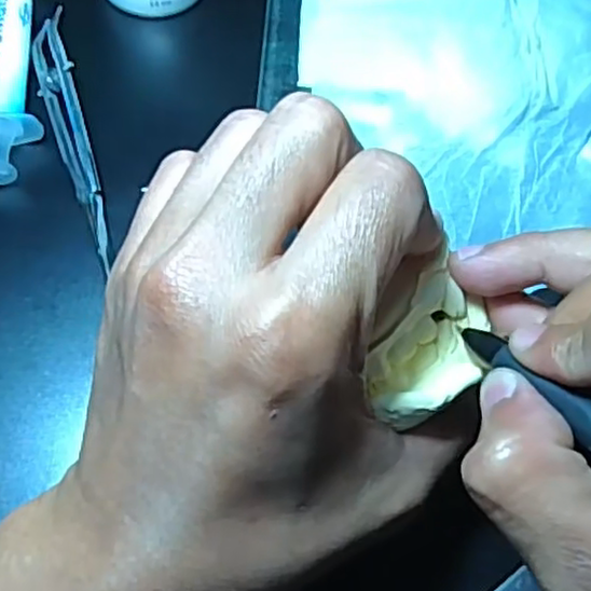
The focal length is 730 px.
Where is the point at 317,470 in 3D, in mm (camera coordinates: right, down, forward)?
(5, 39, 167)

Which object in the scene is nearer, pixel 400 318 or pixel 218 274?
pixel 218 274

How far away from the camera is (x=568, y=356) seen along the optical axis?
158mm

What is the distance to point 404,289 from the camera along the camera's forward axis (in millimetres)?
185

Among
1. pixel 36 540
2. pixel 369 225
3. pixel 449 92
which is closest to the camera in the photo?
pixel 369 225

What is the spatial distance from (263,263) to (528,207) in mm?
173

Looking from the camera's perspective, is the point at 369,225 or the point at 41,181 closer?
the point at 369,225

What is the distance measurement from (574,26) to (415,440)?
23.2 cm

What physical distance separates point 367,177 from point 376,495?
0.261 feet

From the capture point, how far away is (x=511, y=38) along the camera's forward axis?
317 millimetres

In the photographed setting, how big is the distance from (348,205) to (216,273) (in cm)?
3.2

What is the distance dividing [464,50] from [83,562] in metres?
0.249

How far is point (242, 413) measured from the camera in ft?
0.501

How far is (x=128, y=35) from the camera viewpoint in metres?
0.363

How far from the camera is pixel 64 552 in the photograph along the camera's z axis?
17.9 cm

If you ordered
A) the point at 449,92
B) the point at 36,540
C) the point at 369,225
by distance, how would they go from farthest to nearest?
the point at 449,92, the point at 36,540, the point at 369,225

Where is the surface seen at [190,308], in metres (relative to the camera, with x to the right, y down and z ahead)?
(-0.022, 0.003, 0.155)

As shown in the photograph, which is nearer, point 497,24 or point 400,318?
point 400,318

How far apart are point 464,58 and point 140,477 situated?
9.01 inches

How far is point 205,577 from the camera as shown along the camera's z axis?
0.169 m

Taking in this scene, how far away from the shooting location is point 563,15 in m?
0.327

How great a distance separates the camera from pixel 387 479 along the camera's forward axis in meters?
0.185

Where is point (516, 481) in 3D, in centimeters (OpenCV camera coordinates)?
(4.5, 3.8, 15.0)
